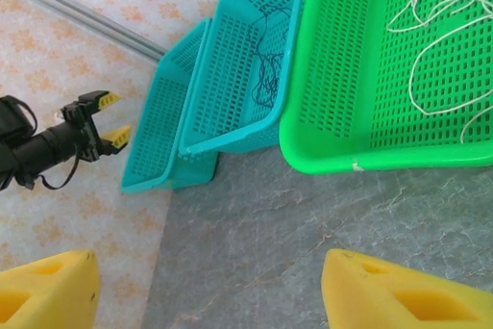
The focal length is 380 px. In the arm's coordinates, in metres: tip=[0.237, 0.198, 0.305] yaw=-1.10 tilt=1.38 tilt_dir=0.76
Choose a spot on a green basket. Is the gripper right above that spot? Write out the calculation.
Green basket: at (331, 42)
Going straight down, the gripper lands: right of the image
Offset right in the image: about -0.057 m
Offset up in the image: about 0.357 m
Image right, in the arm's axes = (cos(yaw), sin(yaw)) = (cos(-1.10), sin(-1.10)) = (0.454, -0.891)
Image up, in the arm's axes = (-sin(yaw), cos(yaw)) = (0.891, 0.454)
Move = offset right * image right + offset up * image up = -0.057 * (0.454, -0.891) + 0.357 * (0.891, 0.454) = (0.292, 0.213) m
New position = tip + move = (0.237, 0.198) + (0.292, 0.213) = (0.529, 0.411) m
Distance to move = sqrt(0.292^2 + 0.213^2) = 0.361 m
Lined up (within 0.02 m)? 0.361 >= 0.02, so no
